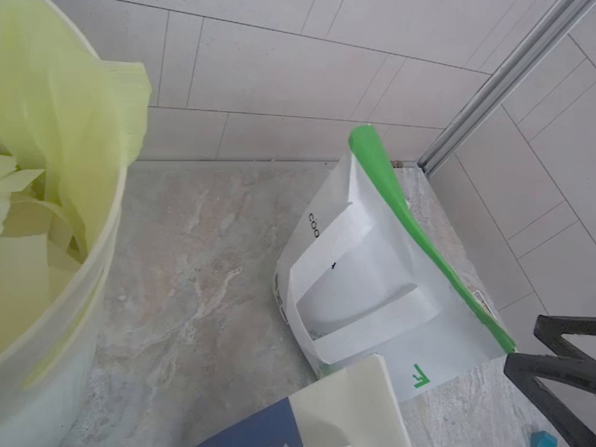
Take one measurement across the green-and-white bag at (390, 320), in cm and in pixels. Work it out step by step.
True size: about 18.7 cm
Endpoints: (312, 200), (433, 385)
Size in the image = sqrt((433 - 312)^2 + (385 - 200)^2) = 221 px
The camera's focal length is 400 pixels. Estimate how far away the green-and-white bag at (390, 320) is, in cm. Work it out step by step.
Distance = focal length * true size / size in the image = 400 * 18.7 / 221 = 33.8 cm
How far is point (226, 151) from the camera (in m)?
0.61
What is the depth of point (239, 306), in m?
0.49
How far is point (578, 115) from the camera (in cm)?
59.9
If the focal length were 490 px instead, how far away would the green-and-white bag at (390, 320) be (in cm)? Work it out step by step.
Distance = focal length * true size / size in the image = 490 * 18.7 / 221 = 41.5 cm
